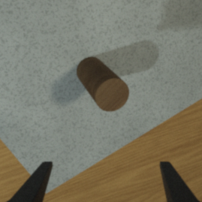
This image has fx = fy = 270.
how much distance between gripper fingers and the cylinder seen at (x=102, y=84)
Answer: 118 mm
